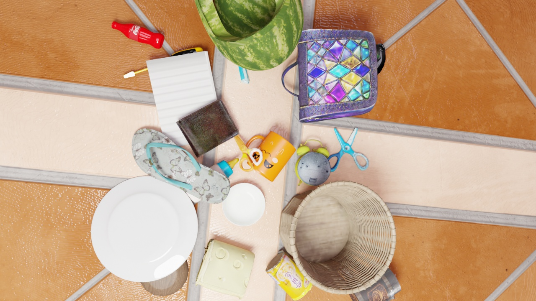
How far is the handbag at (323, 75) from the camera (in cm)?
91.6
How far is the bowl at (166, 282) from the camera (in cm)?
90.0
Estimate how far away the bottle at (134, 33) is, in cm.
90.6
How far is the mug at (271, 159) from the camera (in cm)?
92.8
